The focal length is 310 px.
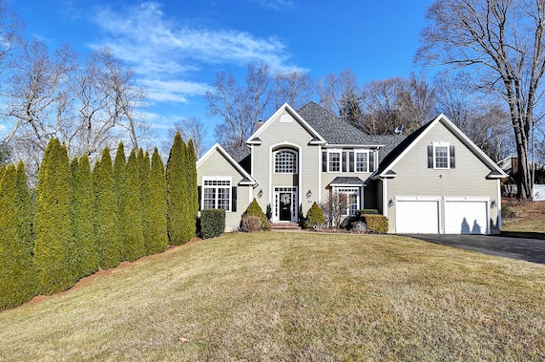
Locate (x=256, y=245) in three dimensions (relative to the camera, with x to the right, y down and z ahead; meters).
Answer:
(-0.58, 2.35, 11.32)

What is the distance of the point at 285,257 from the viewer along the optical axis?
9.00 metres

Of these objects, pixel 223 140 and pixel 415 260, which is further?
pixel 223 140

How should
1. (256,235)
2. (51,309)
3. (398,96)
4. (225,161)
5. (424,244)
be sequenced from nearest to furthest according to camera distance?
(51,309), (424,244), (256,235), (225,161), (398,96)

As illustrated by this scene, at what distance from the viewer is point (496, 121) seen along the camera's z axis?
27.2 metres

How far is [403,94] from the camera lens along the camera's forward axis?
37.8m

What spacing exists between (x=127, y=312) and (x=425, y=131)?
1701 centimetres

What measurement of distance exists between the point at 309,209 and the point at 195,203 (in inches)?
249

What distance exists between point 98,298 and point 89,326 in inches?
88.5

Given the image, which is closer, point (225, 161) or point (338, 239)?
point (338, 239)

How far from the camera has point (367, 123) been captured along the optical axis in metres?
37.6

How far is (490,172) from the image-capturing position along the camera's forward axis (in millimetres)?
16993

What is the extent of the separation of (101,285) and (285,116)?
13.6 m

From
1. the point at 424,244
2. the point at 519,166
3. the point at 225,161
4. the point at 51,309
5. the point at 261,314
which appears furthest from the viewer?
the point at 519,166

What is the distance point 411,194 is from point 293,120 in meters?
8.05

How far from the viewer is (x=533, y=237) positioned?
14477 millimetres

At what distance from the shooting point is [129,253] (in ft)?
37.1

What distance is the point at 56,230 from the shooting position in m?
8.65

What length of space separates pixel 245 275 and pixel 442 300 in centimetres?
419

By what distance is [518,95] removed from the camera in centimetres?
2456

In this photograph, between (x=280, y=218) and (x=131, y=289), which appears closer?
(x=131, y=289)

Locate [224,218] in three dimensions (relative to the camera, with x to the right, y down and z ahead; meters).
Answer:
(-2.37, 1.86, 15.64)

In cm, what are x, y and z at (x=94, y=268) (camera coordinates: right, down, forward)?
(-549, 271, 973)
